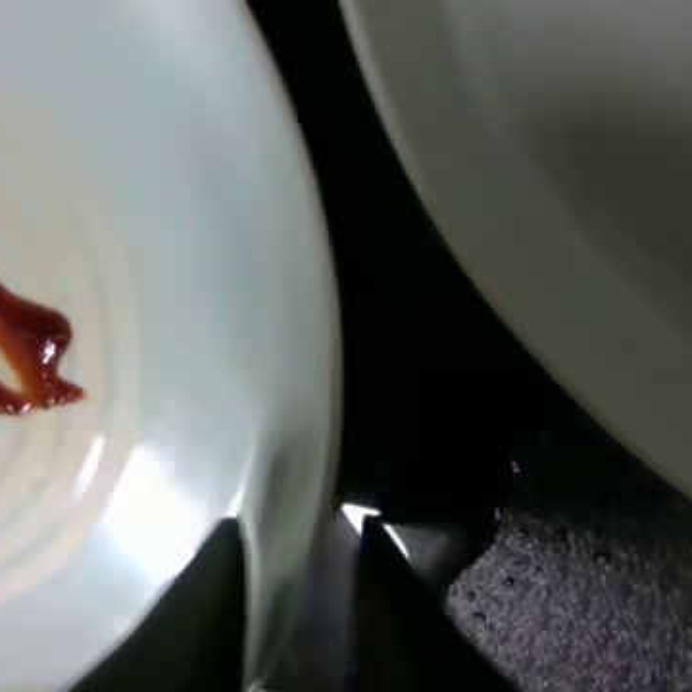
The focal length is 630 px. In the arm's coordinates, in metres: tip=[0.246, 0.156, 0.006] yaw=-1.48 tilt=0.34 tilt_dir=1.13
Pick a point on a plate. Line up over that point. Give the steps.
Plate: pixel (10, 304)
Spot straight below the gripper: (303, 548)
Gap right in the picture ≈ -0.052 m
Gap up in the picture ≈ 0.037 m
Picture right, in the arm's axes = (cos(yaw), sin(yaw)) = (cos(-1.48), sin(-1.48)) = (0.091, -0.996)
Picture up, in the arm's axes = (-sin(yaw), cos(yaw)) = (0.996, 0.091)
Move = gap right × picture right + gap up × picture up = -0.052 × (0.091, -0.996) + 0.037 × (0.996, 0.091) = (0.032, 0.055) m
Goal = tip + move = (0.246, 0.156) + (0.032, 0.055) = (0.278, 0.211) m
Distance to move = √(0.032² + 0.055²) = 0.064 m
Already lined up (within 0.02 m)? 0.064 ≥ 0.02, so no
